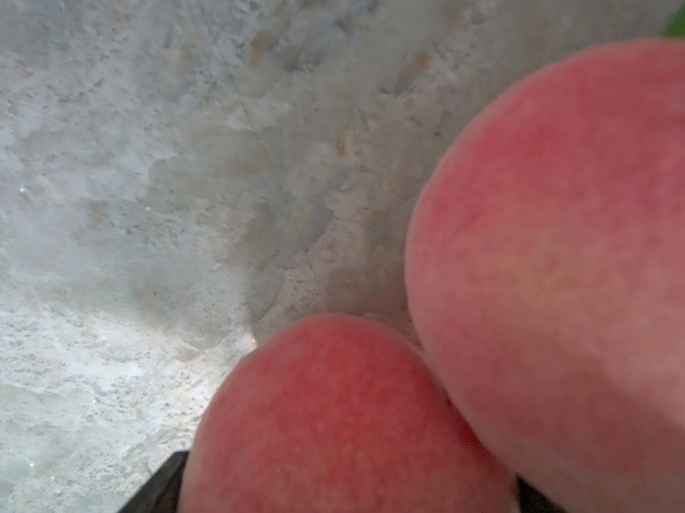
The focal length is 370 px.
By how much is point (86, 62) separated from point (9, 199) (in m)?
0.047

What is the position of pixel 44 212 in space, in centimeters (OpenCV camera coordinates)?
(-8.9, -1.2, 11.2)

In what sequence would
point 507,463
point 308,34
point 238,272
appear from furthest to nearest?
point 238,272, point 308,34, point 507,463

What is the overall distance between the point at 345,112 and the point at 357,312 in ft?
0.185

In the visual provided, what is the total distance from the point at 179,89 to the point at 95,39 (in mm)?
23

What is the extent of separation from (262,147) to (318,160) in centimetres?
1.6

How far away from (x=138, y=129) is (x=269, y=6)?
0.047 meters

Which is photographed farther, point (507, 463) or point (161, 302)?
point (161, 302)

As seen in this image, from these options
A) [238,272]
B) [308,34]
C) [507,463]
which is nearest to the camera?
[507,463]

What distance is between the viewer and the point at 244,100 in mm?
98

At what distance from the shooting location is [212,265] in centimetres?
11.5

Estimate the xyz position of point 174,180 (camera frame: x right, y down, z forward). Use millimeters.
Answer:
(-48, -20, 106)

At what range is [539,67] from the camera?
92mm

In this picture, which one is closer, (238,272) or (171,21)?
(171,21)

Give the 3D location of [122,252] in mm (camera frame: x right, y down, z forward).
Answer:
(-68, -1, 115)

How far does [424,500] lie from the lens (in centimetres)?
6.4

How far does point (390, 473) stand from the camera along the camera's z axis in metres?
0.065

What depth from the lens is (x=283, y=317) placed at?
0.394 feet

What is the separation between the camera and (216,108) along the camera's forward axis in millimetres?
99

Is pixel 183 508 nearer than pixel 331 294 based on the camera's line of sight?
Yes

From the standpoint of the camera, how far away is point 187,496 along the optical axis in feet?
0.238

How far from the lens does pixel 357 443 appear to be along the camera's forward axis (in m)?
0.067

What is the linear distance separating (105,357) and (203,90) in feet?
0.303
